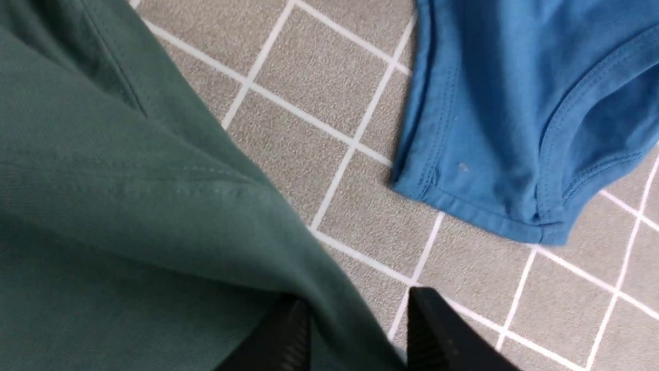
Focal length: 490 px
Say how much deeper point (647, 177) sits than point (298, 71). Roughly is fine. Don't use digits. five centimetres
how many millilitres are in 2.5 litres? There are 2500 millilitres in 2.5 litres.
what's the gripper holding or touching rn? dark green fabric
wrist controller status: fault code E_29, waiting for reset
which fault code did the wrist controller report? The wrist controller reported fault code E_29.
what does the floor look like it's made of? speckled tiles with pale grout
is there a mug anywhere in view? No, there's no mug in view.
